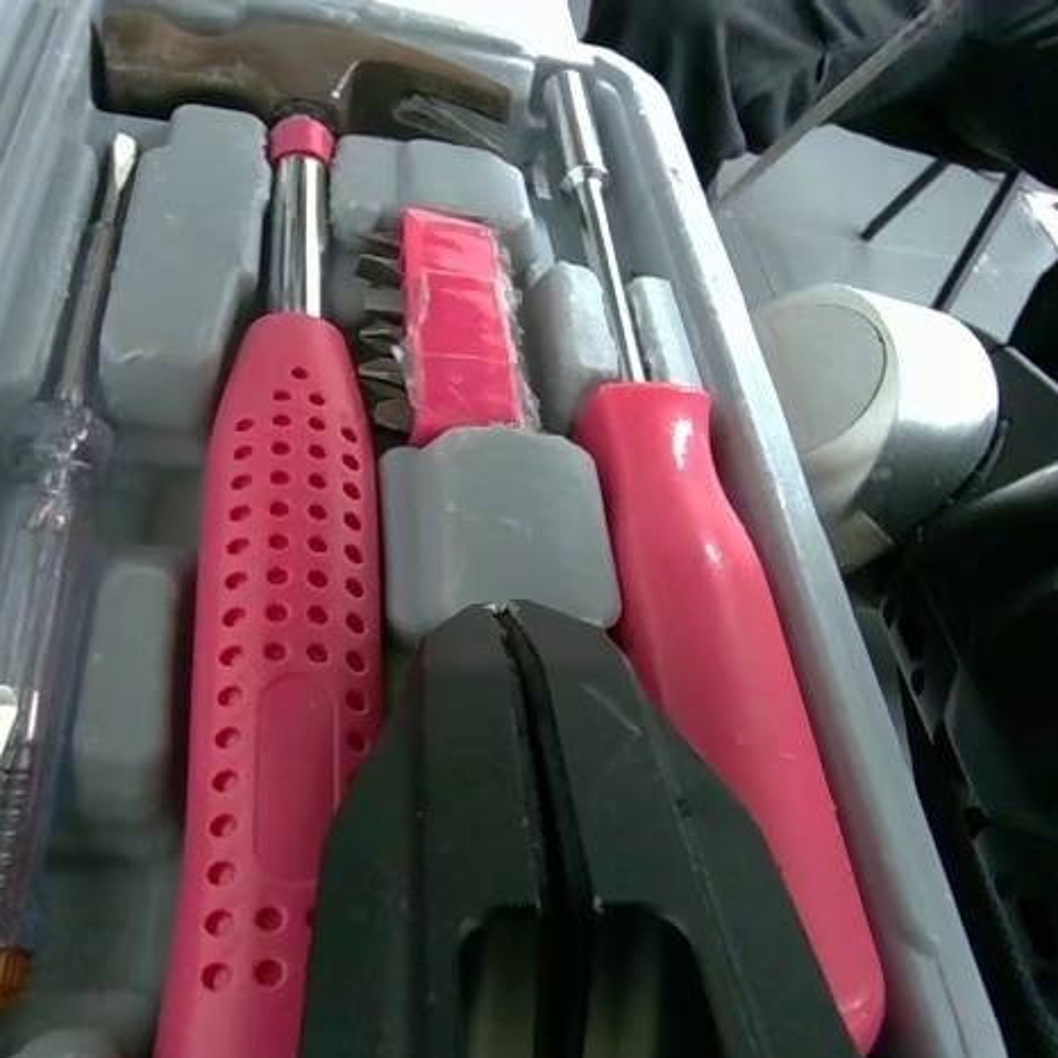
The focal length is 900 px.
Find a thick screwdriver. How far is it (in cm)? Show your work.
Location: (287, 611)
Endpoints: (199, 600), (380, 616)
Size in pixels = √((380 − 199)² + (616 − 600)²) = 182 px
Physical size ≈ 2.0 cm
Distance from the camera = focal length × physical size / size in pixels = 900 × 2.0 / 182 = 9.9 cm
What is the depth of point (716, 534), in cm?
11.2
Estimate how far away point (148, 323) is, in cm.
11.3
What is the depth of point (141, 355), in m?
0.11
